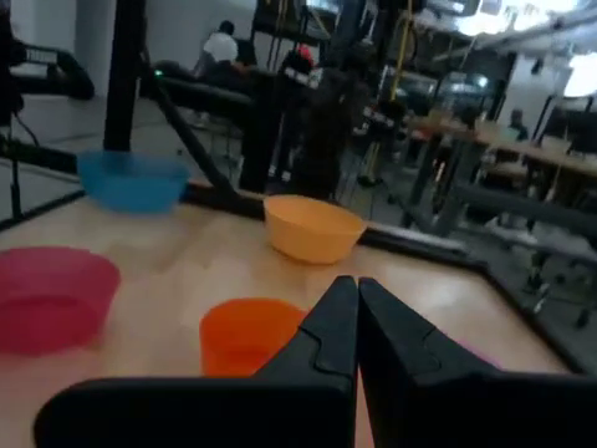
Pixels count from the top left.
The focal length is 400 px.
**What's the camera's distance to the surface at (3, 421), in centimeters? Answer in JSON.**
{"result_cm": 26.5}

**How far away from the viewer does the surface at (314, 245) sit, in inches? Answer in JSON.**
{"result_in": 23.7}

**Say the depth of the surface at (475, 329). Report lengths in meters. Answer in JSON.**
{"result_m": 0.553}

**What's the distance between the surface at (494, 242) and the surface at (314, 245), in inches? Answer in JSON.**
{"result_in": 95.1}

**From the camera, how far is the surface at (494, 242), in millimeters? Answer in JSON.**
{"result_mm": 2654}

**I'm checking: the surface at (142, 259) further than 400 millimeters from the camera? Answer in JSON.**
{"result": true}

